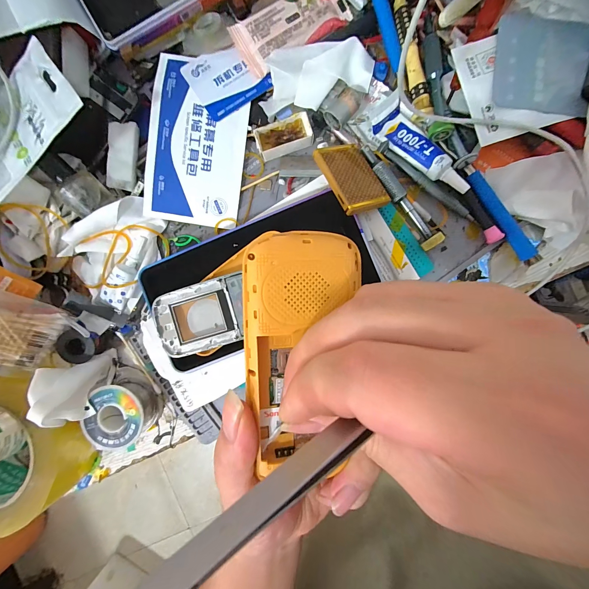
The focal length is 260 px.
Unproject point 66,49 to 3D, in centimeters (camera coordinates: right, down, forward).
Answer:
(-18.9, -20.3, 21.9)

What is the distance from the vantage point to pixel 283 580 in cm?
18.3

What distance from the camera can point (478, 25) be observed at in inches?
8.30

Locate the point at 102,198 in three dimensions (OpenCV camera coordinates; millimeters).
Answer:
(-167, -84, 231)

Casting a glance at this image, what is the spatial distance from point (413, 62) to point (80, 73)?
0.929 ft

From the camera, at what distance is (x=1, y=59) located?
7.69 inches

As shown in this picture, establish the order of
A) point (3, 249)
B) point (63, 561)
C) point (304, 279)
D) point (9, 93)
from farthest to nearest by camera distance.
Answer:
point (63, 561)
point (3, 249)
point (9, 93)
point (304, 279)

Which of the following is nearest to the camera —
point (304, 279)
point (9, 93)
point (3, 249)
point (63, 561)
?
point (304, 279)

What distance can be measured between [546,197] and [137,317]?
0.357m

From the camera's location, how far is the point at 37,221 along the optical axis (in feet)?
0.746

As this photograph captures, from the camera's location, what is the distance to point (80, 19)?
0.212 m

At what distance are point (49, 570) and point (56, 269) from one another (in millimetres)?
1520

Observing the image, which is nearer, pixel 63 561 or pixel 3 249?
pixel 3 249

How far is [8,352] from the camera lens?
0.208m

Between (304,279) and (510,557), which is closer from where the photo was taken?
(304,279)

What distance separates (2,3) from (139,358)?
292mm

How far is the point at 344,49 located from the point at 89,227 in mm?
257

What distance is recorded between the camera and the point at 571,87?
0.648 feet

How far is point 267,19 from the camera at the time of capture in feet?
0.720

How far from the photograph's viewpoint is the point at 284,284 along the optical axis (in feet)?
0.359

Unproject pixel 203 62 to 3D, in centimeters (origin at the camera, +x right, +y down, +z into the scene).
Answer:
(-7.8, -19.8, 22.6)

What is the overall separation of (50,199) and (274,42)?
235 mm
